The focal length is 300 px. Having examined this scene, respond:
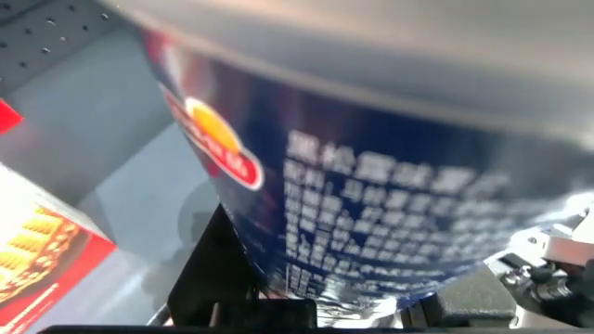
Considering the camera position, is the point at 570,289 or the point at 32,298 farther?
the point at 570,289

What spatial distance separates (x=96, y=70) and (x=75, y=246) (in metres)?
0.199

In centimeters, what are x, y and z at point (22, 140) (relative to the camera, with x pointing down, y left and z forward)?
(-2.6, 24.2, 26.5)

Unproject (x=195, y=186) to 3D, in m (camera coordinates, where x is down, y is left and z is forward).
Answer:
(0.015, 0.087, 0.258)

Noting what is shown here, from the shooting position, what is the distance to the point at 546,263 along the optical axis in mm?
421

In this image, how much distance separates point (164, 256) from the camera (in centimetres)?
23.0

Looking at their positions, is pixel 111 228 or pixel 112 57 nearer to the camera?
pixel 111 228

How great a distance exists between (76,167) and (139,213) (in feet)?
0.240

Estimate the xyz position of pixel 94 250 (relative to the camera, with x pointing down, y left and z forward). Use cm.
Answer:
(5.8, 14.4, 21.3)

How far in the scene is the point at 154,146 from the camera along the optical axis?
0.273 meters

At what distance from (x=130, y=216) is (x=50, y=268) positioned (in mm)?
62

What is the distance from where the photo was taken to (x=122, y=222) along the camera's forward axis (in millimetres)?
239

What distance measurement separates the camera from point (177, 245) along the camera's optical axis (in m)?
0.235

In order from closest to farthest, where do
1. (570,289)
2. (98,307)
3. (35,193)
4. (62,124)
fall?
(35,193) < (98,307) < (62,124) < (570,289)

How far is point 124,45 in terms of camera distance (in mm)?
331

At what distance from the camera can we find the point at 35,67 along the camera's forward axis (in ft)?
1.025

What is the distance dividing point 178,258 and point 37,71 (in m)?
0.258

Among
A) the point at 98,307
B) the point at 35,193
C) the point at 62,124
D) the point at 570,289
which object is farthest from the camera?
the point at 570,289

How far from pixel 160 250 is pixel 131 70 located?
0.196 metres

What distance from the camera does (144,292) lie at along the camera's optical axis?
8.56 inches

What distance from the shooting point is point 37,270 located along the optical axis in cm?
18.1

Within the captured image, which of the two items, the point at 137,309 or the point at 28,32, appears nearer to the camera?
the point at 137,309

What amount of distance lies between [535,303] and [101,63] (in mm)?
615
